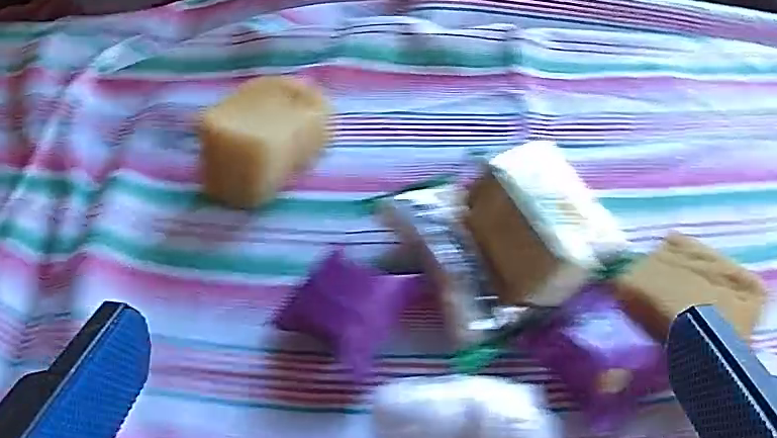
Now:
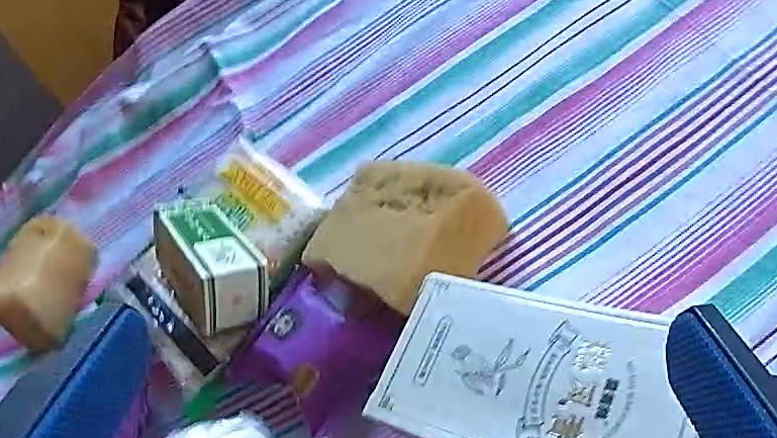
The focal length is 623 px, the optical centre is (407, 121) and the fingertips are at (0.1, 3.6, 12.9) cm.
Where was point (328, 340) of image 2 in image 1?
[643, 355]
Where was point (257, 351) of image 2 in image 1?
[561, 335]
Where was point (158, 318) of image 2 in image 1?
[443, 256]
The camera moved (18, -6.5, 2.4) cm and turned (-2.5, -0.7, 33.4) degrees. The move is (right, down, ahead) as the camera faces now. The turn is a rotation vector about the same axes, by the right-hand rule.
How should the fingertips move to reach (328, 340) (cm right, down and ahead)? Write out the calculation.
Match in image 1: (643, 355)
Lens distortion: too large to triangulate
Depth ≈ 23.7 cm
Right of the camera ≈ -3.1 cm
Down from the camera ≈ 8.8 cm
From the fingertips = (right, down, depth) - fingertips = (-3.1, 8.8, 23.7) - (0.1, 3.6, 12.9) = (-3.2, 5.2, 10.8) cm
Between the fingers? no
